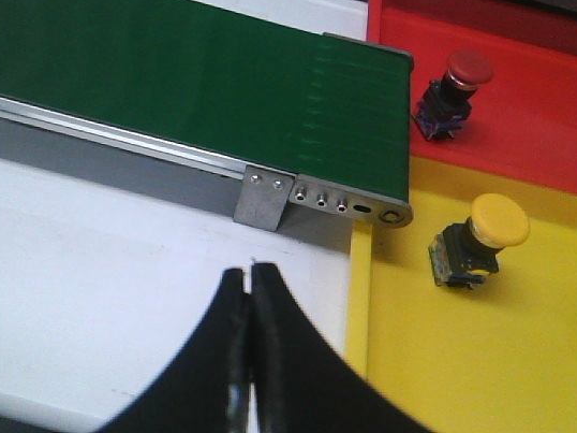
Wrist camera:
The green conveyor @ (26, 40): still ahead of the fingertips after they advance 10 cm in the direction they face? Return JSON. -> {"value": true}
In this picture, how far from the camera is the red button @ (469, 67) in cm? Return JSON. -> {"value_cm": 42.3}
To get the tool pointing straight at the green conveyor, which way do I go and by how much in cm? Return JSON. Positive means right and up. -> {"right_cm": -15.9, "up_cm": 2.0}
The yellow tray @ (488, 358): how far above or below the gripper axis, as the wrist camera sees it in cm? Return JSON. Use signs: + is up. -> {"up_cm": -17.7}
How big is the sideways gap from the hand to the red button @ (469, 67), and which way in cm? Return JSON. Use signs: + is right. -> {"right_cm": 17.8}
How far should you strafe to line up with the yellow tray in cm? Return JSON. Positive means right. -> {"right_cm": 16.1}
